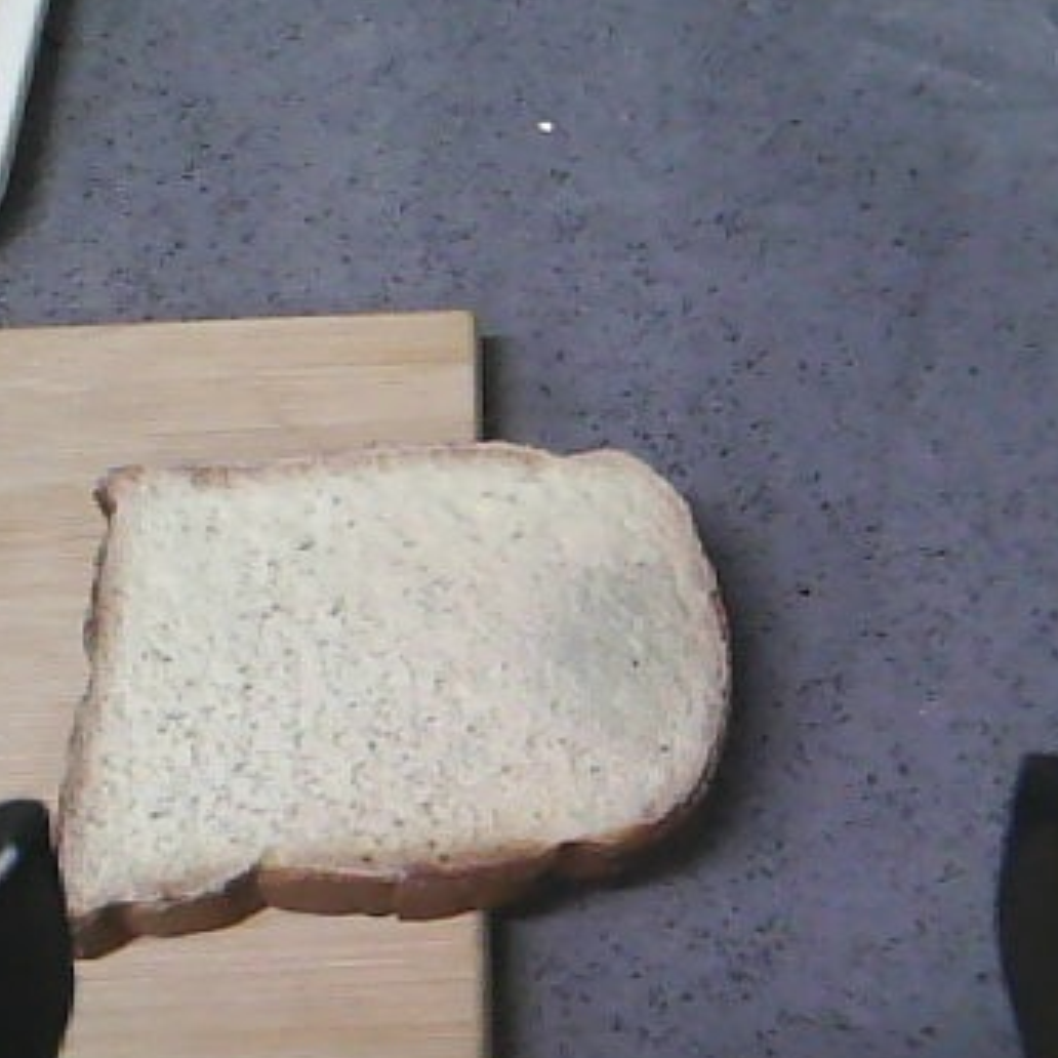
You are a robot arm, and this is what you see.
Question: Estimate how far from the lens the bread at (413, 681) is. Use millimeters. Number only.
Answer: 324

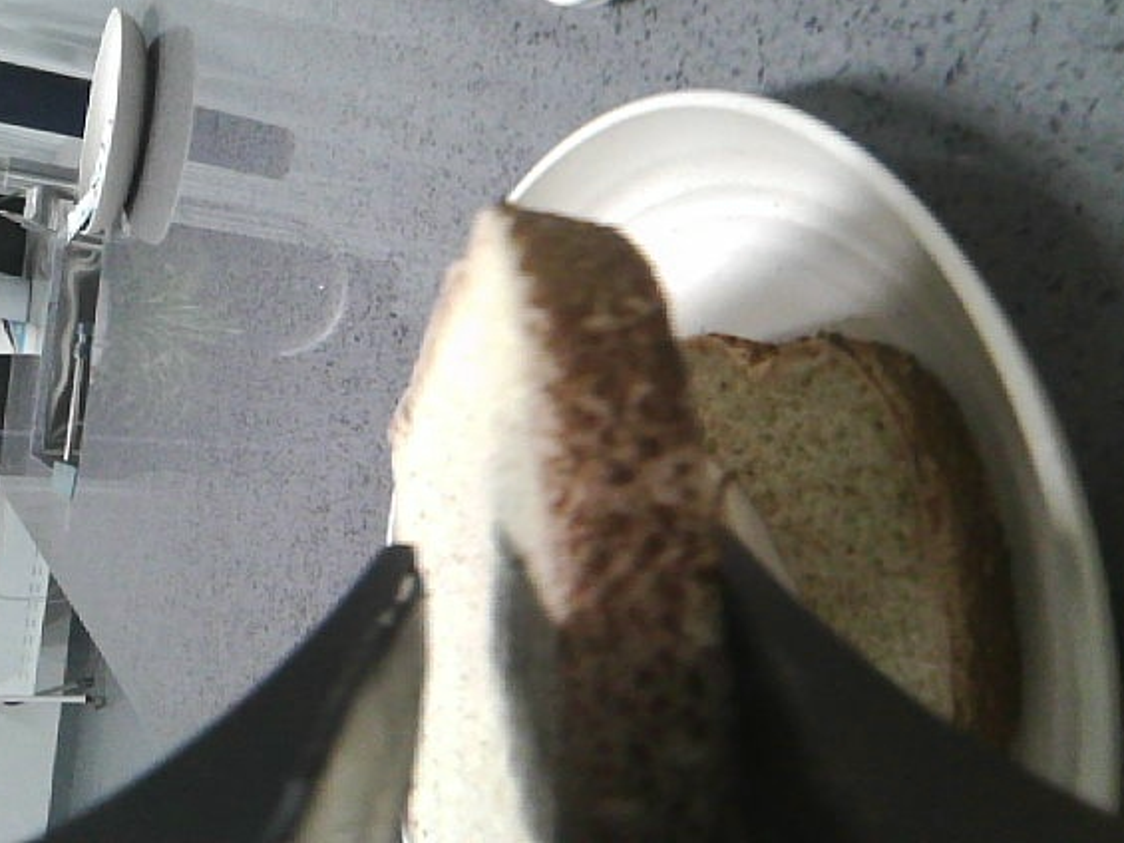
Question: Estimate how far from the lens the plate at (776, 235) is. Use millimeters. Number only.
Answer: 178

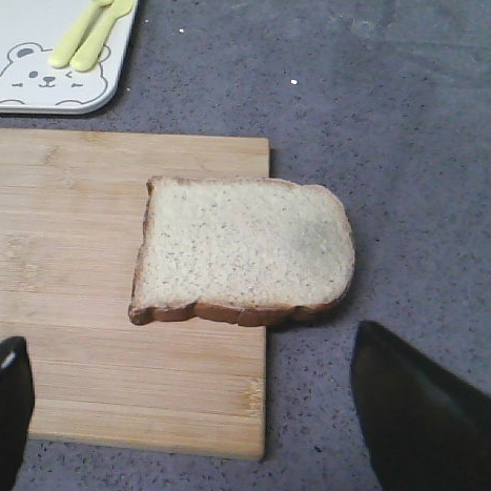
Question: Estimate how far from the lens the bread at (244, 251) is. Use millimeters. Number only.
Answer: 334

